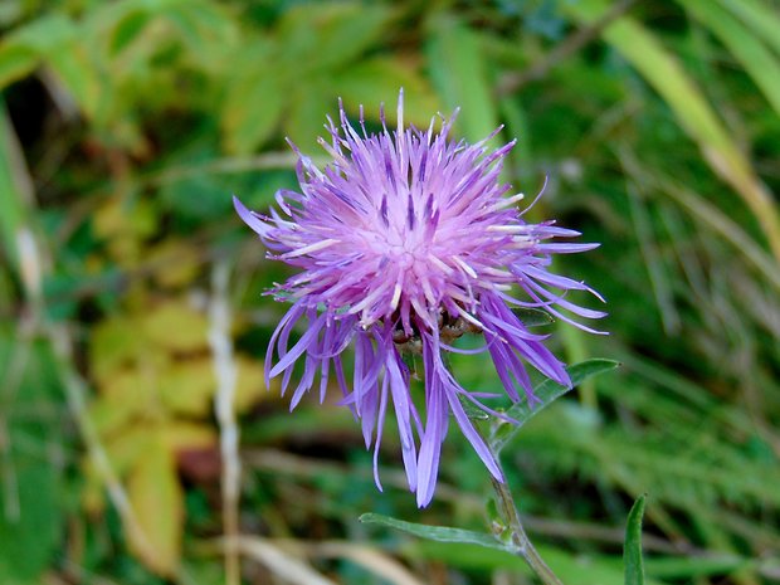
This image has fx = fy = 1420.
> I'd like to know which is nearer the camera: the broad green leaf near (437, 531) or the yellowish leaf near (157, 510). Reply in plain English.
The broad green leaf sits closer.
